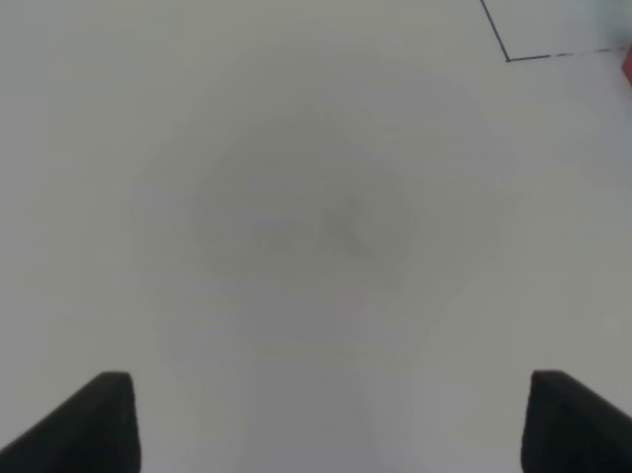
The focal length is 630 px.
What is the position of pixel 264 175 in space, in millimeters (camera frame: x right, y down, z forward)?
(-37, -44, 456)

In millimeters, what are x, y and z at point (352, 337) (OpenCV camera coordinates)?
(22, 61, 381)

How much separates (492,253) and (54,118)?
1.133 feet

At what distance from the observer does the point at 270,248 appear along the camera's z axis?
419 millimetres

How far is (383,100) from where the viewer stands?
0.497 meters

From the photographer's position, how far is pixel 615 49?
0.525 meters

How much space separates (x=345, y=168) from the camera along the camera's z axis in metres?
0.458

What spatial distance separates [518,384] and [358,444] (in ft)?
0.320

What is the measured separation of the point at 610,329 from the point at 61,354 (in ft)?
1.074

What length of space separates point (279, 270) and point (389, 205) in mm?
91

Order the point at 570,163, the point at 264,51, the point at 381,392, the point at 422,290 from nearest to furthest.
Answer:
the point at 381,392, the point at 422,290, the point at 570,163, the point at 264,51

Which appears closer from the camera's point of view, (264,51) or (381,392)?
(381,392)

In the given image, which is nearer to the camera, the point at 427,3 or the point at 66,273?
the point at 66,273

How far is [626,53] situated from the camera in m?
0.521

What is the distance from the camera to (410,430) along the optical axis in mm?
348

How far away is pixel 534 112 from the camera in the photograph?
1.593 ft

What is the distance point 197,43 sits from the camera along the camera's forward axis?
543 mm

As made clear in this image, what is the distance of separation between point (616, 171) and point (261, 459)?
0.312 m

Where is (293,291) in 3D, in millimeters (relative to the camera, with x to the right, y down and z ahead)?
(-14, 35, 401)

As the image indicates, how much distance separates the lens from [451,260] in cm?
41.0

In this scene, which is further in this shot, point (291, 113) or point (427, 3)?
point (427, 3)

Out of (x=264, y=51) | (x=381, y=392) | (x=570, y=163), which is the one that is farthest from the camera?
(x=264, y=51)

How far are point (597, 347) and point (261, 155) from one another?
257mm
